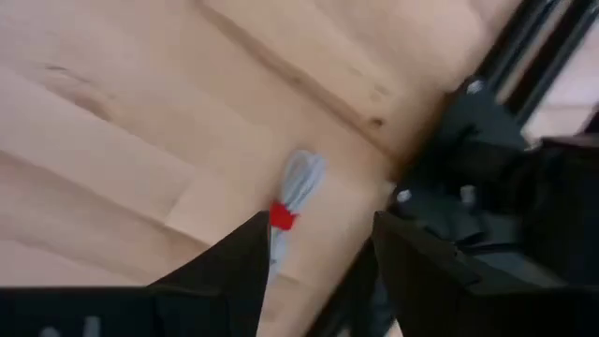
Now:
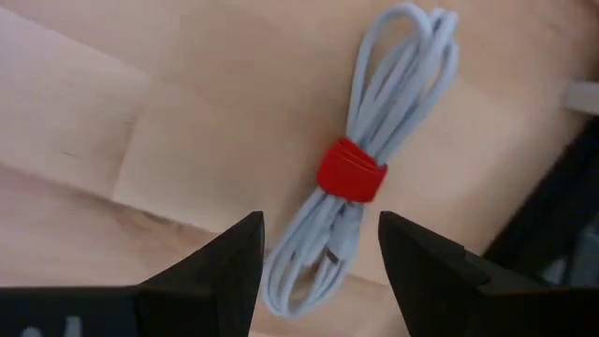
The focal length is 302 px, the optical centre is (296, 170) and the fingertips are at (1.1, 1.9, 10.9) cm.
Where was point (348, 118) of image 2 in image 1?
[281, 191]
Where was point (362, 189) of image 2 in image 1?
[286, 224]
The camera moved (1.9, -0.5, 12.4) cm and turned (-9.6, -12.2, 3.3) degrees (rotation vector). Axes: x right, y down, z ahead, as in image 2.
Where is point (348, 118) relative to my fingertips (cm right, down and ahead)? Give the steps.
Same point in image 1: (281, 191)
Lens distortion: small
With the camera's turn undone = (281, 191) rotated by (9.6, 12.2, -3.3) degrees = (346, 139)
Parallax in y = 139 − 118 = 21 px
Pixels from centre = 139 − 170 = -31 px
Depth = (focal length × move down − pixels from centre × move ahead) / parallax = (302 × (-0.5) − (-31) × 12.4) / 21 = (-151 − (-384.4)) / 21 = 233.4 / 21 = 11.1 cm
Right of the camera = (x − centre x) × depth / focal length = (348 − 296) × 11.1 / 302 = 1.9 cm
Down from the camera = (y − centre y) × depth / focal length = (118 − 170) × 11.1 / 302 = -1.9 cm
Offset = (right, down, depth) − fingertips = (1.9, -1.9, 11.1) − (1.1, 1.9, 10.9) = (0.8, -3.8, 0.2) cm
Between the fingers? no
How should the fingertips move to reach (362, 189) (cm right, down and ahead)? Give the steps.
Same point in image 1: (286, 224)
Lens distortion: small
With the camera's turn undone = (286, 224) rotated by (9.6, 12.2, -3.3) degrees = (352, 172)
Parallax in y = 172 − 189 = -17 px
Pixels from centre = 172 − 170 = 2 px
Depth = (focal length × move down − pixels from centre × move ahead) / parallax = (302 × (-0.5) − 2 × 12.4) / (-17) = (-151 − 24.8) / (-17) = -175.8 / (-17) = 10.3 cm
Right of the camera = (x − centre x) × depth / focal length = (362 − 296) × 10.3 / 302 = 2.3 cm
Down from the camera = (y − centre y) × depth / focal length = (189 − 170) × 10.3 / 302 = 0.6 cm
Offset = (right, down, depth) − fingertips = (2.3, 0.6, 10.3) − (1.1, 1.9, 10.9) = (1.2, -1.3, -0.6) cm
Between the fingers? maybe
